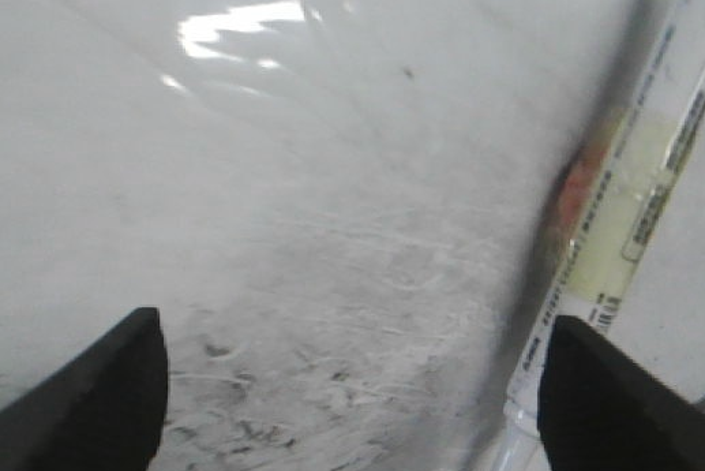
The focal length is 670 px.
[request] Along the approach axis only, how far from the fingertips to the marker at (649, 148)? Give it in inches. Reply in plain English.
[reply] Counting only the direction the gripper points, the marker at (649, 148) is ahead of the jaw tips by 1.7 inches.
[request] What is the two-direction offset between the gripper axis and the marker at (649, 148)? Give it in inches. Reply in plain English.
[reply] The alignment correction needed for the marker at (649, 148) in gripper coordinates is 2.6 inches to the right and 0.9 inches up.
